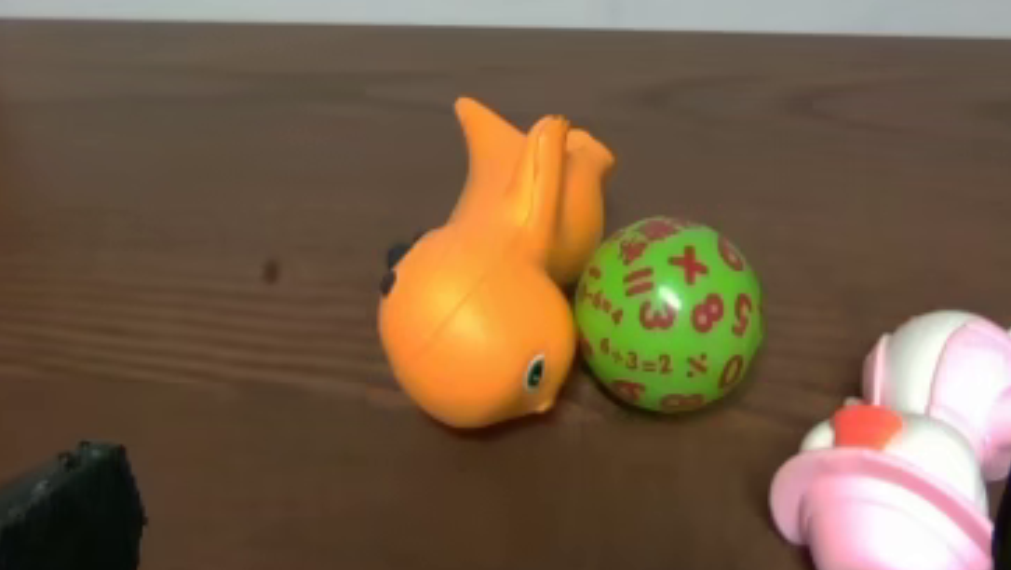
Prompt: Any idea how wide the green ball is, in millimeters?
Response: 62 mm.

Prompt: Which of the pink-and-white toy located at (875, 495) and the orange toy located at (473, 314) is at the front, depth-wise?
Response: The pink-and-white toy.

